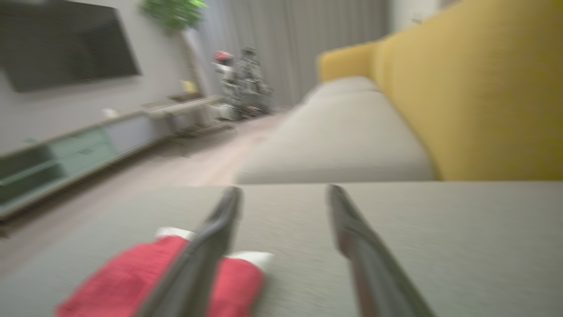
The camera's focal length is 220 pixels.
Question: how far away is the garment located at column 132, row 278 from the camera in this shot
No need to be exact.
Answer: I'd say 21cm.

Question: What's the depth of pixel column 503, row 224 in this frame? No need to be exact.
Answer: Maybe 24cm.

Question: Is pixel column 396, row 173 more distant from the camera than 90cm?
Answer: no

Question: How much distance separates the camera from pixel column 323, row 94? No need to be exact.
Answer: Roughly 175cm.

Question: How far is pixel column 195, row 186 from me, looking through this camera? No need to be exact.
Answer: Looks like 148cm.

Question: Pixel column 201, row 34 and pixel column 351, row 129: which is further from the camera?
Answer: Looks like pixel column 201, row 34.

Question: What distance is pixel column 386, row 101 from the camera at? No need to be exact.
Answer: Depth: 107cm.

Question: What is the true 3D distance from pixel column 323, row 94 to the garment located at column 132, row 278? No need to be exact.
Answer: About 178cm, straight-line.

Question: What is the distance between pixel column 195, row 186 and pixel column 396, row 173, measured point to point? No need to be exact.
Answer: My estimate is 130cm.

